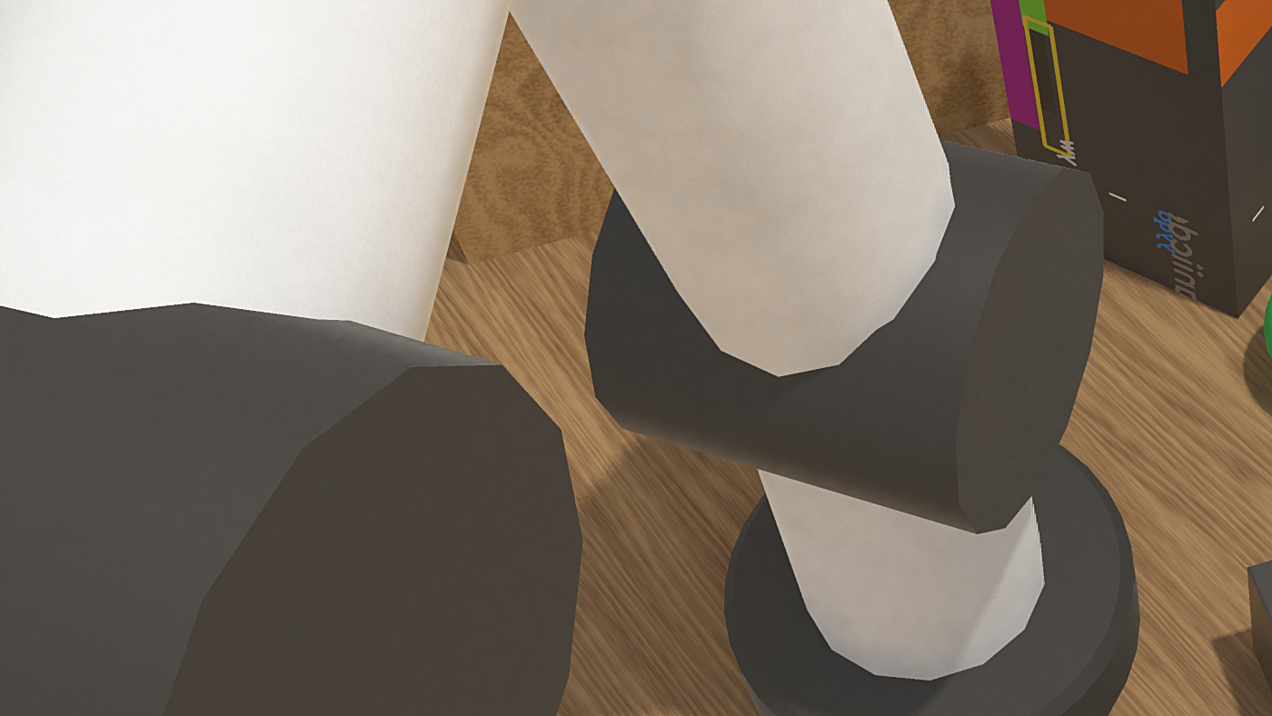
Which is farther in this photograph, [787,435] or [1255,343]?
[1255,343]

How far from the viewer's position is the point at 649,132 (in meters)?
0.552

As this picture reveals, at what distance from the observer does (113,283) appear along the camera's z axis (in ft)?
1.102

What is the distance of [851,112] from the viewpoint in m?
0.567

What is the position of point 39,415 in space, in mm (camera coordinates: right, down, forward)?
(-78, 8, 317)

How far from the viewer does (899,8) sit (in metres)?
0.914

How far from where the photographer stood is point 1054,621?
2.588 ft

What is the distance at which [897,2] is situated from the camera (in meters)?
0.911

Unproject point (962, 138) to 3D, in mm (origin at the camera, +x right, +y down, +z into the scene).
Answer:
(130, -88, 968)

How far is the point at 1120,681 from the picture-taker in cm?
79.8

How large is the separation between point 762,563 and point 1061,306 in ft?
0.607

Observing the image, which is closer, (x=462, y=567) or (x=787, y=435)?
(x=462, y=567)

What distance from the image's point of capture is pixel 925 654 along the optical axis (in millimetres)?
774

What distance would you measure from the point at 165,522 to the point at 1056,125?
2.013 feet

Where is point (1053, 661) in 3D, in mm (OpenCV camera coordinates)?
(134, 98, 780)

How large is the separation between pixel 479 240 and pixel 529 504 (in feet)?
2.058

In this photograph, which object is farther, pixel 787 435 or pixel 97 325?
pixel 787 435

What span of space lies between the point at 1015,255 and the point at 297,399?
1.167 ft

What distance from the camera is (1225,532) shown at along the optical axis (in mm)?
833

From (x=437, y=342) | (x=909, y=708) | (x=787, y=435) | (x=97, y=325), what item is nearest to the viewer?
(x=97, y=325)

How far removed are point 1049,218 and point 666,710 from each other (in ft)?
0.879

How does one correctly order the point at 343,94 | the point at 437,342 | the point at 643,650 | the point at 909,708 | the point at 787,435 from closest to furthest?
1. the point at 343,94
2. the point at 787,435
3. the point at 909,708
4. the point at 643,650
5. the point at 437,342

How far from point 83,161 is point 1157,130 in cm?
55.3
